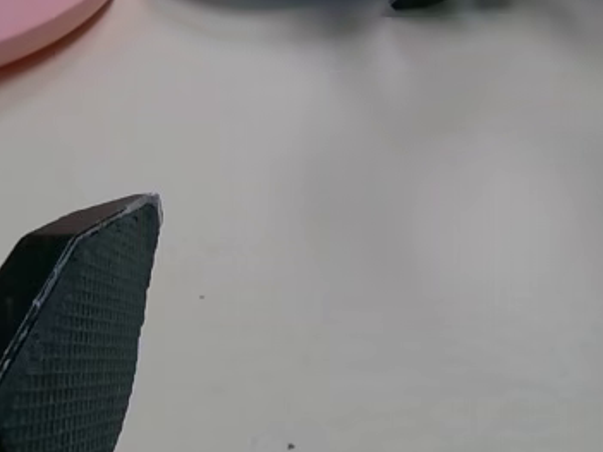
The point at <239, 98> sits 30.9 centimeters from the camera.
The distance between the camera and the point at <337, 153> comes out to 27.7 centimeters.
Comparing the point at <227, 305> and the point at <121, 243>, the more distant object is the point at <227, 305>.
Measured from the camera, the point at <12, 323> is 6.7 centimeters away.
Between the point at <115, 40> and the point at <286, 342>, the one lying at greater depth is the point at <115, 40>.
